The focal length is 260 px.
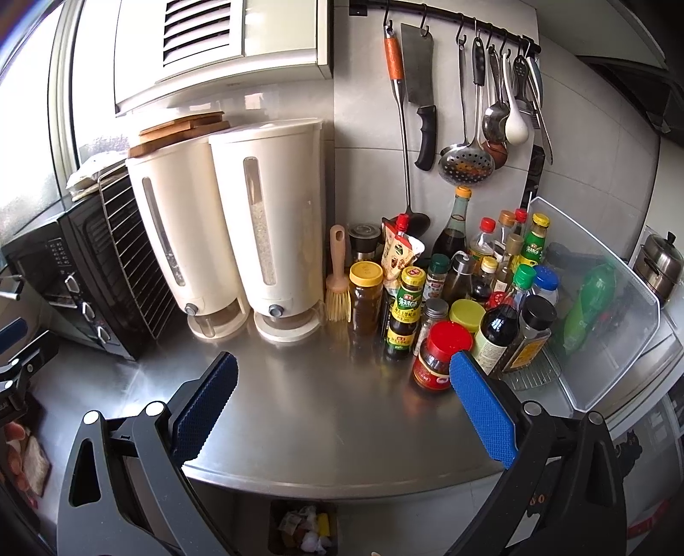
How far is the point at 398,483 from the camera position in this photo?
0.946 ft

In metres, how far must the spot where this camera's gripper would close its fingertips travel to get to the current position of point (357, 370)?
0.35

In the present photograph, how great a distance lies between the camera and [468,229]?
0.55 metres

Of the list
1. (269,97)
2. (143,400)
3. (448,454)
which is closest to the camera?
(448,454)

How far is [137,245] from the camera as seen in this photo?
0.40 metres

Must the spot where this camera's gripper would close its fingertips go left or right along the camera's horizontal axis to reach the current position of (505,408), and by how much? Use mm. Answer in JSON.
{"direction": "right", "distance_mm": 51}

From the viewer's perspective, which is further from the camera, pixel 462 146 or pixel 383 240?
pixel 383 240

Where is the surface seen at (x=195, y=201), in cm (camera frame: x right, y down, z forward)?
(-22.4, -12.3, 34.6)

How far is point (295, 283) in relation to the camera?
0.43m

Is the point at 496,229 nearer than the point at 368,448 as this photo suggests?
No

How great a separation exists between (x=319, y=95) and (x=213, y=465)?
0.73 m

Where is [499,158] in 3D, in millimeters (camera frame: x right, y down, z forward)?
(305, -235, 396)

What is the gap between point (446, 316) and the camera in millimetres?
414

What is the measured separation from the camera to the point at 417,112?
1.292 feet

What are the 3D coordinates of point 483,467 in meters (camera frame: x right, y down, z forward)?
(0.222, 0.290, 0.288)

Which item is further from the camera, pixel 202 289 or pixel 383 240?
pixel 383 240

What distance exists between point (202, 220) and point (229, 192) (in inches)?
3.30

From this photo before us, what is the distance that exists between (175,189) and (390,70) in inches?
15.67

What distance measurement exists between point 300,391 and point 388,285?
24.5 centimetres

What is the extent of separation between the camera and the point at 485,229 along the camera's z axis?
0.45 metres

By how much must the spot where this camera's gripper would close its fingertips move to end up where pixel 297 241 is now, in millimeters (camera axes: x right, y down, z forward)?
(-65, -96, 254)

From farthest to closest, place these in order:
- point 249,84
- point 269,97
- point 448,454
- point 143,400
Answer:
point 269,97
point 249,84
point 143,400
point 448,454

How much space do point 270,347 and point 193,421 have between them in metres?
0.44

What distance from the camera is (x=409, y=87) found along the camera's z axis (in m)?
0.36

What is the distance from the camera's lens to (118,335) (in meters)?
0.38

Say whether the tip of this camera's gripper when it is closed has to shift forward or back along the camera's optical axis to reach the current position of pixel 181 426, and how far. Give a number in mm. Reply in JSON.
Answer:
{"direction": "back", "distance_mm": 69}

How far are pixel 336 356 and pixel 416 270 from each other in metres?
0.22
